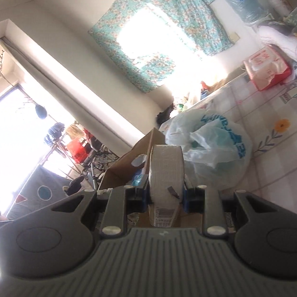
Q1. How distant is the red-and-pink wipes pack near (267, 67) from the knotted plastic bag near (216, 156), in metres?
A1. Roughly 0.29m.

Q2. Say the depth of the red-and-pink wipes pack near (267, 67). Give it in metres.
A2. Looks like 0.35m.

Q3. Is the knotted plastic bag near (216, 156) farther from the camera than the point at (177, 80)? Reply YES or NO.
A3. NO

Q4. Would you say the point at (114, 88) lies more than 1m from where the camera is? Reply YES or NO.
A4. YES

Q5. In the actual world, the point at (75, 184) is how far from the point at (38, 173), in metres?
A5. That's roughly 0.70m.

Q6. how much further is the point at (75, 184) than the point at (151, 55) from the cam
Give it in metres.
A6. 0.38m farther.

Q7. Estimate the camera's range to the point at (166, 152). Give it in metres.
A7. That's 0.12m.

Q8. i need the depth for the point at (53, 91)
Give it in metres.
A8. That's 1.68m.

